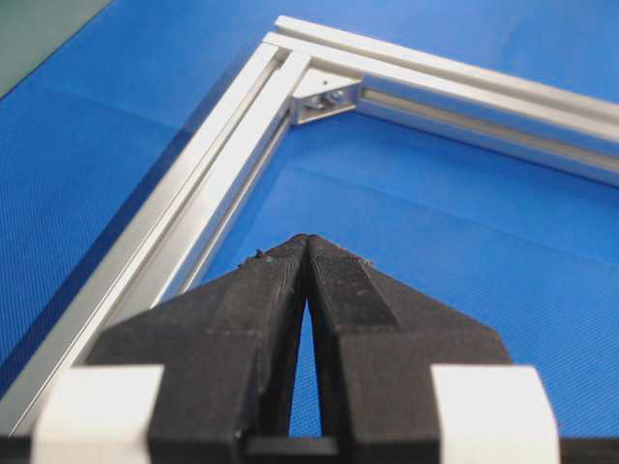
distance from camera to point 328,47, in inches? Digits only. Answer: 13.6
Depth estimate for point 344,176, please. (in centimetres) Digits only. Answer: 31.4
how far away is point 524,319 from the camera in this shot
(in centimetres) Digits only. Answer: 26.6
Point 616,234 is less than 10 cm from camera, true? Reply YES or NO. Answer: NO
